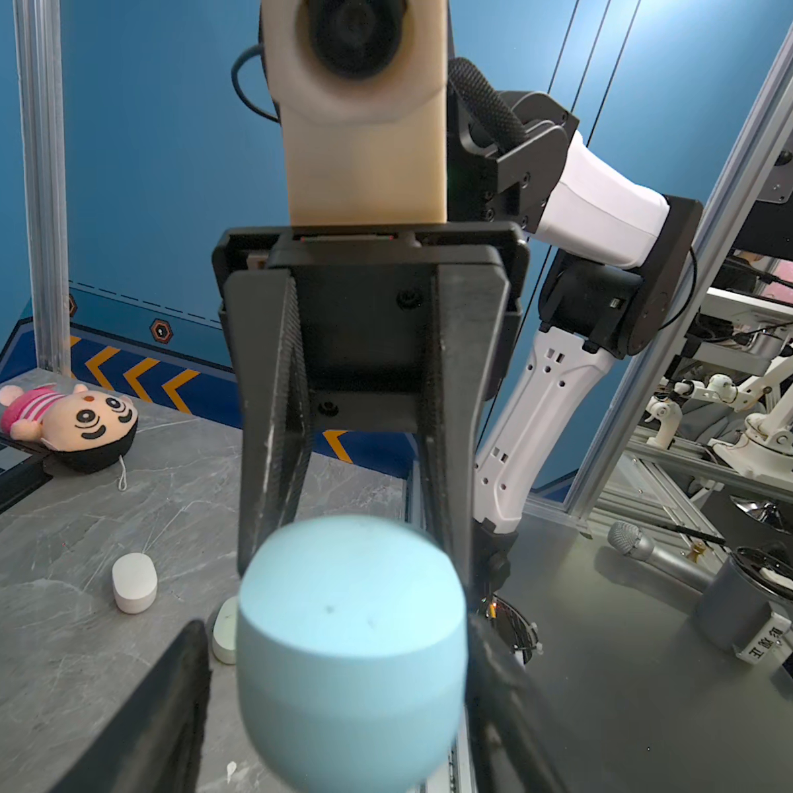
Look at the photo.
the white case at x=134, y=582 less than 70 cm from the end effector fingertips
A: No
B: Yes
B
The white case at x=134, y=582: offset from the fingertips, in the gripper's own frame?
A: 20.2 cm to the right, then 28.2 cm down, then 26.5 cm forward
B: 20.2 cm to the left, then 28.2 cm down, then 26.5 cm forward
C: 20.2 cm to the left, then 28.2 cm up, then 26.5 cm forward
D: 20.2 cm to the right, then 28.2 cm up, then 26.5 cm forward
B
